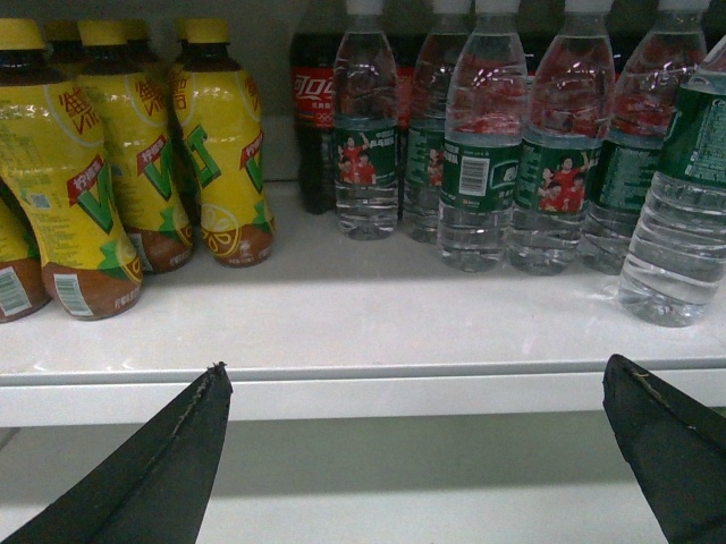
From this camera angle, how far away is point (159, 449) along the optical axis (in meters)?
0.073

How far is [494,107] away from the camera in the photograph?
0.344 m

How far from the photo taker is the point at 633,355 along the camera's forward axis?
317mm

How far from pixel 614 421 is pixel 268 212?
0.364m

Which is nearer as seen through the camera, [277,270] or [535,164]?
[535,164]

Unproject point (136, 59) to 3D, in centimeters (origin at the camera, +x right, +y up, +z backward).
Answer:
(-19.9, 19.3, -38.5)

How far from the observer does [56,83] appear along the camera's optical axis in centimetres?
28.2

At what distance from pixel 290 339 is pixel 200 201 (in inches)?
7.04

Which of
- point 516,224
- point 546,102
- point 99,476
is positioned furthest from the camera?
point 516,224

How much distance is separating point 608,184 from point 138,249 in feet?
1.312

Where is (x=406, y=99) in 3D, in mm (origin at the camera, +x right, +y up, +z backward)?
(33, 176, -429)

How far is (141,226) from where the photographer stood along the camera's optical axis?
0.385 m

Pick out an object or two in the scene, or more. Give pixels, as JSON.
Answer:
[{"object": "water", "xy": [681, 204]}]

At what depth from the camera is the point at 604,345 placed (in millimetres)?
327

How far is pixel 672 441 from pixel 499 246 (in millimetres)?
339

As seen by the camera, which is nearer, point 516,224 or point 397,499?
point 516,224

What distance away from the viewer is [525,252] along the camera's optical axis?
0.404 metres

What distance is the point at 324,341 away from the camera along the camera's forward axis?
0.332 metres
